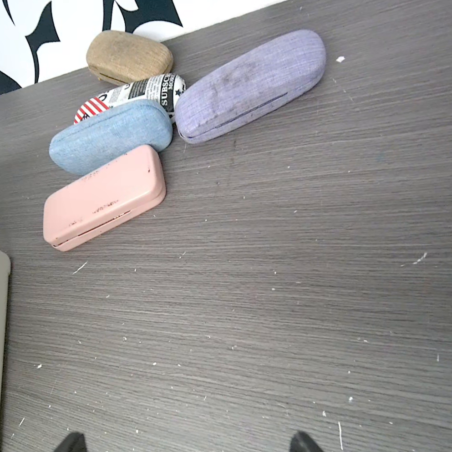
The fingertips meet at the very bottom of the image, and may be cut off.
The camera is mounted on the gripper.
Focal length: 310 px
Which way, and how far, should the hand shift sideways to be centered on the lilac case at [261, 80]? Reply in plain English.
The side-to-side move that centers the gripper on the lilac case at [261, 80] is 6.5cm right.

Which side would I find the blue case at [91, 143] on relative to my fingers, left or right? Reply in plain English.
Aligning the TCP with the blue case at [91, 143] requires a shift to the left.

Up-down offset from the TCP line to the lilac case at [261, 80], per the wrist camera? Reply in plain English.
In the end effector frame, the vertical misalignment between the approach axis and the lilac case at [261, 80] is 11.1cm up.

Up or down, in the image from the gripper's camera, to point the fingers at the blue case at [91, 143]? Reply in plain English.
In the wrist camera image, pointing straight at the blue case at [91, 143] requires the gripper to move up.

